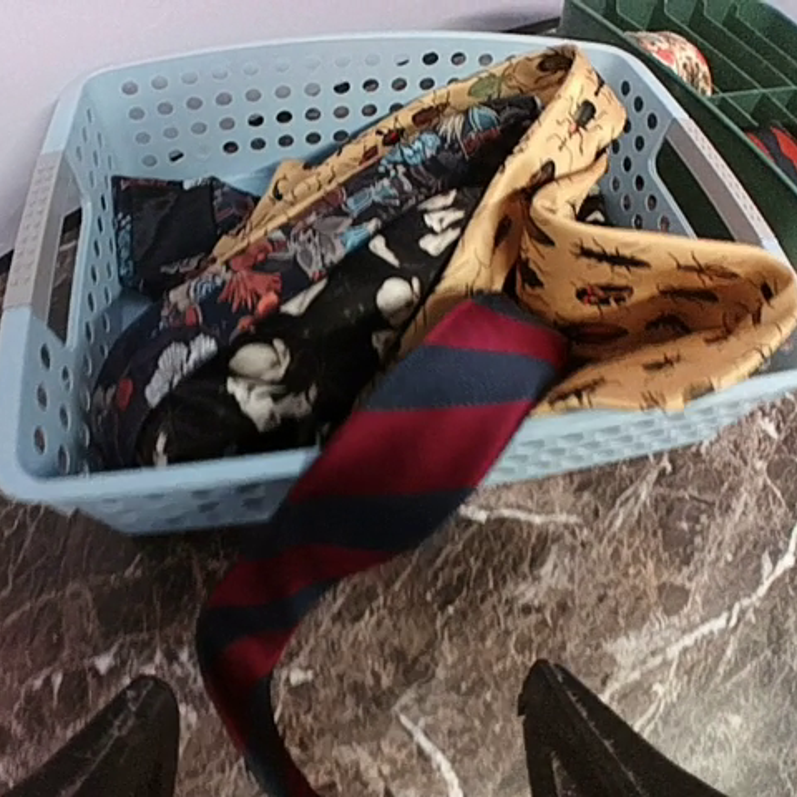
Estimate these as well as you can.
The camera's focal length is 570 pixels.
**Tell me the sideways distance I'd have to cover to line up with the navy-and-red striped fabric necktie at pixel x=405, y=460. Give it in centimeters.**
right: 1.4

**How far ahead along the tool axis is the basket at pixel x=216, y=112 from the TCP? Give it in centimeters. Digits only.**
23.2

**In the gripper frame, what is the left/right and up/down move toward the basket at pixel x=216, y=112? Give it in centimeters.**
left: 6.5 / up: 11.5

**in the cam frame, jaws up or down toward the navy-and-red striped fabric necktie at pixel x=405, y=460**
up

**How much more must the gripper move forward for its fingers to be level with the navy-and-red striped fabric necktie at pixel x=405, y=460? Give it in centimeters. Digits only.**
5.9

